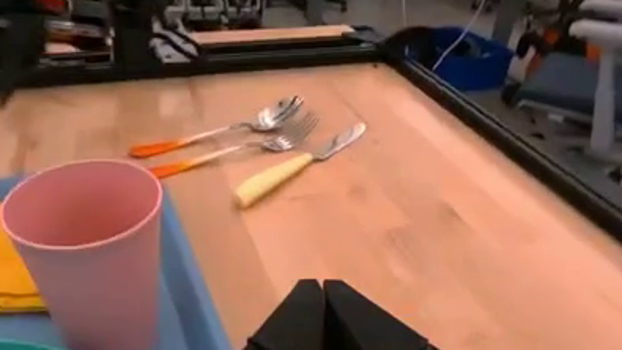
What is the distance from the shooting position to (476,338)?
1.115ft

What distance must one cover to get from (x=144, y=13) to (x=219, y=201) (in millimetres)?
316

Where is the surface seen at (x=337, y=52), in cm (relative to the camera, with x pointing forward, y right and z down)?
(75.2, 3.6, -17.4)

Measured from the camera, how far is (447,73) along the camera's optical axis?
270.7 cm

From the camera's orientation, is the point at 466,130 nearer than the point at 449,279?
No

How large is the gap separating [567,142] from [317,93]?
142.4cm

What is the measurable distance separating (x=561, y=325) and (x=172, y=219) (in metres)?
0.291

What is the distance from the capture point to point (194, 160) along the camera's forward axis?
19.40 inches

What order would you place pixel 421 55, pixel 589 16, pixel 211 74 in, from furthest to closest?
pixel 589 16, pixel 421 55, pixel 211 74

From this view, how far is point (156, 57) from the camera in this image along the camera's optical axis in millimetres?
665

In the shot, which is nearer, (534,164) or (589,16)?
(534,164)

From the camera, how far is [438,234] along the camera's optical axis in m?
0.433

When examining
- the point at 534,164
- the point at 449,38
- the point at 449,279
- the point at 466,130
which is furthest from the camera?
the point at 449,38

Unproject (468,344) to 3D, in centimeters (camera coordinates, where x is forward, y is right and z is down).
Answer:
(33.5, 10.2, 11.1)

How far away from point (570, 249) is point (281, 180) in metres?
0.249

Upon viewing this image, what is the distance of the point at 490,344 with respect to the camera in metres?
0.336

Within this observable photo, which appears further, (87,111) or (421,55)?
(421,55)

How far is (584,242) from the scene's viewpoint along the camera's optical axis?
0.438 metres

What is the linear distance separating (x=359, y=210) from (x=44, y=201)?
0.264 m

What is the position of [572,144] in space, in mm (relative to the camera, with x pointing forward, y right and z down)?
(1790, 869, -99)

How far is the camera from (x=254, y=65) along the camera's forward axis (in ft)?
2.323

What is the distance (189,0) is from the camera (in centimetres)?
210.6

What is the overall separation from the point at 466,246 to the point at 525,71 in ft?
8.589
